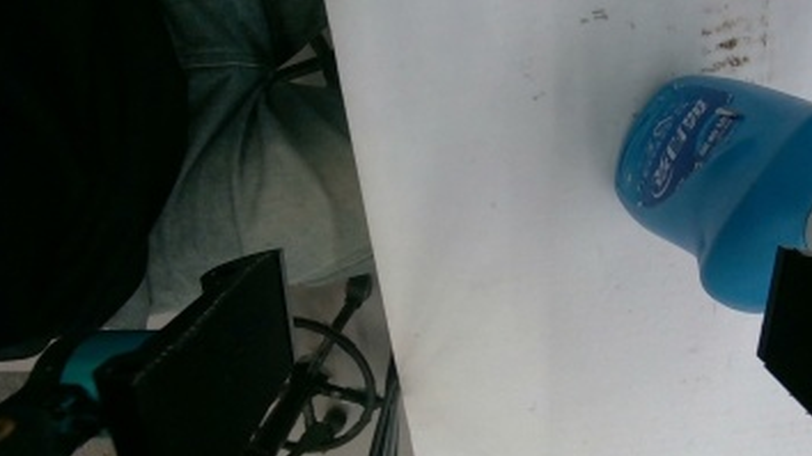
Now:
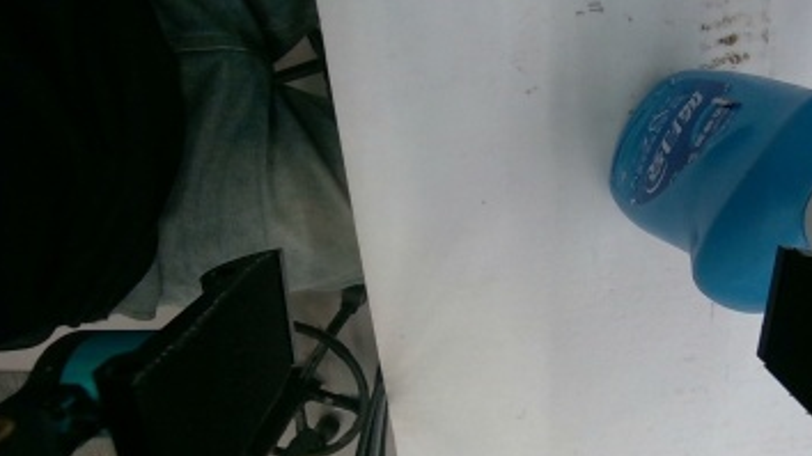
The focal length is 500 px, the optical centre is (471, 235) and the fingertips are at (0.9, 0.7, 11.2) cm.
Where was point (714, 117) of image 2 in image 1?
[718, 127]
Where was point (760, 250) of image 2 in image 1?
[763, 257]
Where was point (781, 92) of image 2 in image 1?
[782, 106]
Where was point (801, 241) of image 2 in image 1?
[802, 245]
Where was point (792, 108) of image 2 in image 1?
[794, 124]
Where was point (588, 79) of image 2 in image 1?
[593, 85]
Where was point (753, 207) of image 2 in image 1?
[757, 217]
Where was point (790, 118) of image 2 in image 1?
[792, 133]
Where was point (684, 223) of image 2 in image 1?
[691, 228]
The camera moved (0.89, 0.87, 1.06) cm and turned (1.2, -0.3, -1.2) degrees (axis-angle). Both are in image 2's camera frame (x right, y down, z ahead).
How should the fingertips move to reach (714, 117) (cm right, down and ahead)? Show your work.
In image 1: (718, 127)
Lens distortion: small
With the camera's turn undone = (718, 127) rotated by (-1.2, 0.3, 1.2) degrees = (722, 143)
Parallax in y = 143 - 117 = 26 px
Pixels from centre = 143 - 235 = -92 px
Depth = (focal length × move down - pixels from centre × move ahead) / parallax = (500 × 0.87 - (-92) × 1.06) / 26 = (435 - (-97.52)) / 26 = 532.52 / 26 = 20.5 cm
Right of the camera = (x - centre x) × depth / focal length = (714 - 471) × 20.5 / 500 = 10.0 cm
Down from the camera = (y - centre y) × depth / focal length = (117 - 235) × 20.5 / 500 = -4.8 cm
Offset = (right, down, depth) - fingertips = (10.0, -4.8, 20.5) - (0.9, 0.7, 11.2) = (9.1, -5.5, 9.3) cm
Would closing now pinch that exact spot? no
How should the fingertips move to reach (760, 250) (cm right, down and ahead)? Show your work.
In image 1: (763, 257)
Lens distortion: small
With the camera's turn undone = (763, 257) rotated by (-1.2, 0.3, 1.2) degrees = (766, 274)
Parallax in y = 274 - 250 = 24 px
Pixels from centre = 274 - 235 = 39 px
Depth = (focal length × move down - pixels from centre × move ahead) / parallax = (500 × 0.87 - 39 × 1.06) / 24 = (435 - 41.34) / 24 = 393.66 / 24 = 16.4 cm
Right of the camera = (x - centre x) × depth / focal length = (760 - 471) × 16.4 / 500 = 9.5 cm
Down from the camera = (y - centre y) × depth / focal length = (250 - 235) × 16.4 / 500 = 0.5 cm
Offset = (right, down, depth) - fingertips = (9.5, 0.5, 16.4) - (0.9, 0.7, 11.2) = (8.6, -0.2, 5.2) cm
Would closing now pinch that exact spot? no
